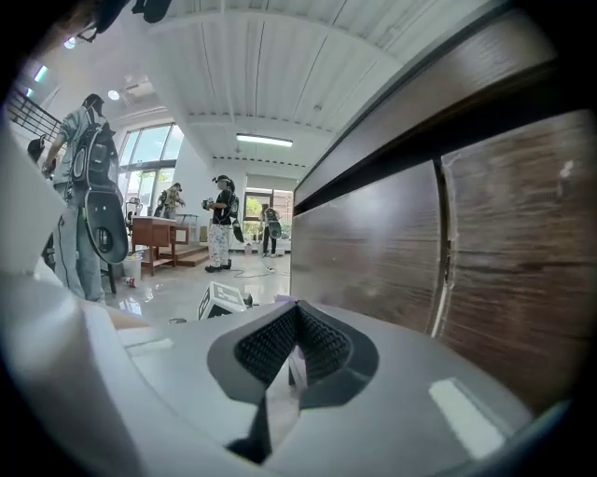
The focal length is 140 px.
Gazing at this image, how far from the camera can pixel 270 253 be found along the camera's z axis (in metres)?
3.754

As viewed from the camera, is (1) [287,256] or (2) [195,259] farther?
(1) [287,256]

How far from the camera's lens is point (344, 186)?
19.1cm

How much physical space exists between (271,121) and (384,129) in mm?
3166

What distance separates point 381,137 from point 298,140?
3.681m

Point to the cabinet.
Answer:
(504, 252)

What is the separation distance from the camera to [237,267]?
7.383 ft

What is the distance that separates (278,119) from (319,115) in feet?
2.684

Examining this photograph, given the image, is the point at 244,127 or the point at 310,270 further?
the point at 244,127

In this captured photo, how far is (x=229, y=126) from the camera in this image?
8.174 feet

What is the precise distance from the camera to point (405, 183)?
0.094 meters

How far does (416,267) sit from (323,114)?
10.235 feet

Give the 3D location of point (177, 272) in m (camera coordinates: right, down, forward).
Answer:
(-1.688, 0.583, 1.603)

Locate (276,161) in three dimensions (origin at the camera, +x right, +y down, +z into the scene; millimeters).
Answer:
(-668, -2226, 4226)

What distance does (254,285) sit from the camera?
4.943 feet

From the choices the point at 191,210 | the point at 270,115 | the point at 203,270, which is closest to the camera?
the point at 203,270

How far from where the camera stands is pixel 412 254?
0.087 m

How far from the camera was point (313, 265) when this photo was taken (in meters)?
0.260
